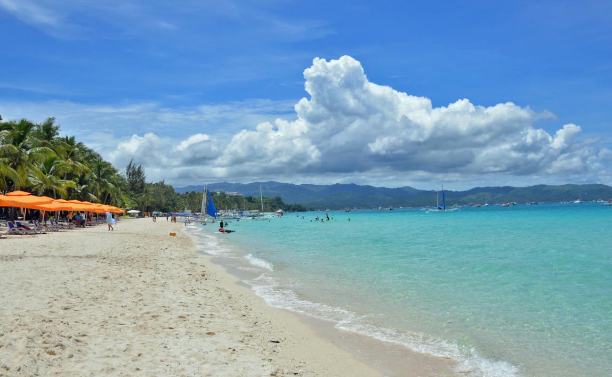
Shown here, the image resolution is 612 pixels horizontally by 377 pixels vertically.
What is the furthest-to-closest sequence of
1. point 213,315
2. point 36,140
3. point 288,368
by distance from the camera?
point 36,140 → point 213,315 → point 288,368

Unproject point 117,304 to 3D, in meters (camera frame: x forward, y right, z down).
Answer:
(7.84, -3.68, 2.25)

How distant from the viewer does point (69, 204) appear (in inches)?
1140

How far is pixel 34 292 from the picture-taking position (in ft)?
25.5

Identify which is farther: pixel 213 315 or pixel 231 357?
pixel 213 315

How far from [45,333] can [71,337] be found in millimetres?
313

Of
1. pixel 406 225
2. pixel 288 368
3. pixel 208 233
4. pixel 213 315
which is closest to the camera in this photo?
pixel 288 368

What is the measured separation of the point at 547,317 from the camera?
29.6 ft

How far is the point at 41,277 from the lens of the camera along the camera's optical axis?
31.2 ft

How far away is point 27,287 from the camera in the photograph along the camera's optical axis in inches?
324

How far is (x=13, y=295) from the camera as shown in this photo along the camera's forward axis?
7.35 meters

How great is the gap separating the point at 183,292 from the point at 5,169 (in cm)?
2517

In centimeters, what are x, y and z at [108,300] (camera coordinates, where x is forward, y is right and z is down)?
(799, -391, 223)

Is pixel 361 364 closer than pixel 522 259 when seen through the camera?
Yes

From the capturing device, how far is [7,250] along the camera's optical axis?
49.9 ft

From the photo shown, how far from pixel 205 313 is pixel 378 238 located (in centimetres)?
2583

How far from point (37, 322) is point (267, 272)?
1102cm

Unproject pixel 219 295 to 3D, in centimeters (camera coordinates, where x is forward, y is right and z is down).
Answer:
(1037, -223, 276)

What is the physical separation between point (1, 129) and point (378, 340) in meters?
36.7

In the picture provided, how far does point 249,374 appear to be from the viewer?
5.12 meters

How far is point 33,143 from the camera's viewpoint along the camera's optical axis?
36281mm

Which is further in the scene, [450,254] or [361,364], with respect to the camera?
[450,254]

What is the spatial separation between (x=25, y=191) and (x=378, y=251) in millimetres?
37177
